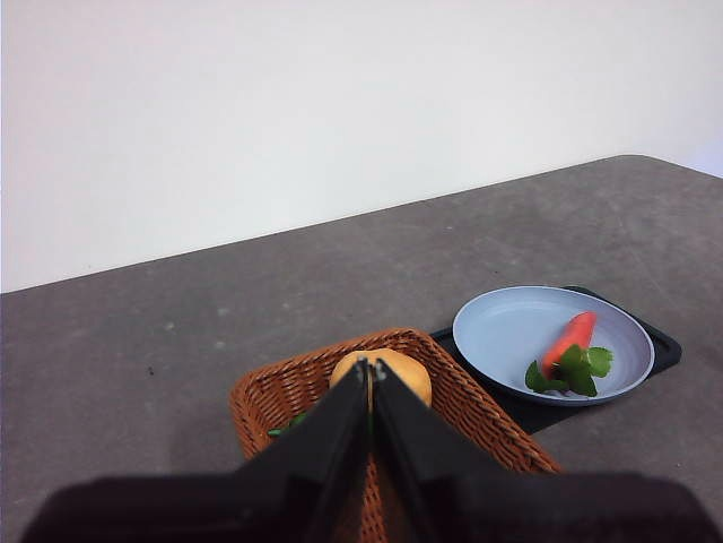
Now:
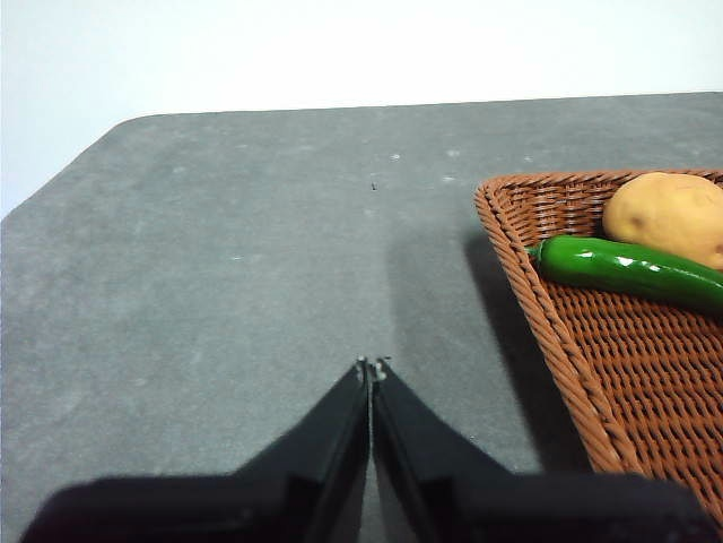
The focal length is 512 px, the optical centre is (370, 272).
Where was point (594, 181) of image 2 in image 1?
[321, 358]
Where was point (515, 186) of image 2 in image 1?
[263, 378]
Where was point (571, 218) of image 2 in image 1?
[311, 389]
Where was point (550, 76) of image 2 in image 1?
[298, 209]
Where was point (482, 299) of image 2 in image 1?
hidden
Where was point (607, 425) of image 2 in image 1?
out of view
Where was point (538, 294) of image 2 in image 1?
hidden
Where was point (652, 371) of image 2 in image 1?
[371, 520]
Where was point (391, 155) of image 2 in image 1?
[165, 325]
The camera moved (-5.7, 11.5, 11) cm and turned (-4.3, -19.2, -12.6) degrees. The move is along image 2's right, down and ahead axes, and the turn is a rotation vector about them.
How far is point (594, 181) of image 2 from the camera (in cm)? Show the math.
Same point in image 1: (321, 358)
Lens distortion: small
Corrected for the turn = (321, 358) rotated by (4.3, 19.2, 12.6) degrees = (480, 326)
Disparity in y = 326 - 181 = 145 px
Pixels from centre = 326 - 272 = 54 px
Depth = (focal length * move down - pixels from centre * move ahead) / disparity = (512 * 11.5 - 54 * 11) / 145 = (5888 - 594) / 145 = 5294 / 145 = 36.5 cm
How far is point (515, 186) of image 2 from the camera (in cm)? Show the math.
Same point in image 1: (263, 378)
Lens distortion: small
Corrected for the turn = (263, 378) rotated by (4.3, 19.2, 12.6) degrees = (420, 330)
Disparity in y = 330 - 186 = 144 px
Pixels from centre = 330 - 272 = 58 px
Depth = (focal length * move down - pixels from centre * move ahead) / disparity = (512 * 11.5 - 58 * 11) / 144 = (5888 - 638) / 144 = 5250 / 144 = 36.5 cm
